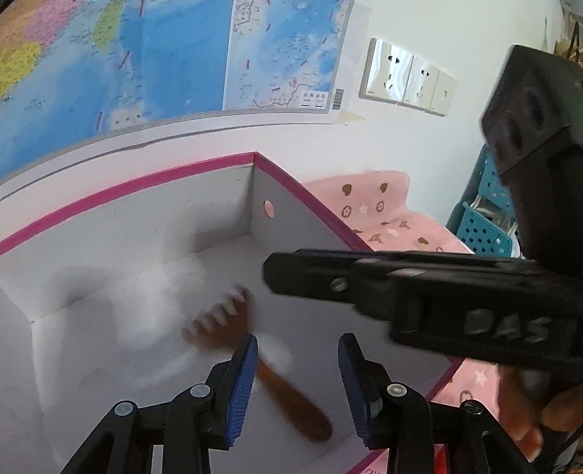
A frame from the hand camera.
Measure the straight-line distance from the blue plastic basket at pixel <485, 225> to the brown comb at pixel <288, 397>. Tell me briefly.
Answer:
That's roughly 0.794 meters.
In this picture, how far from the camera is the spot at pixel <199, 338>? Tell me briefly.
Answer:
Roughly 0.205 meters.
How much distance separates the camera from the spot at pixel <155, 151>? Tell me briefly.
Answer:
0.215 meters from the camera.
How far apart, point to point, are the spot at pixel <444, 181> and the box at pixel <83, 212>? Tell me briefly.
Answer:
It's about 0.701 meters.
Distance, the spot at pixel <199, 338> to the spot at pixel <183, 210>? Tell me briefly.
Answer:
Somewhere around 0.117 meters.
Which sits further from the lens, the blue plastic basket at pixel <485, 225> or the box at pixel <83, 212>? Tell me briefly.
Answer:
My answer is the blue plastic basket.
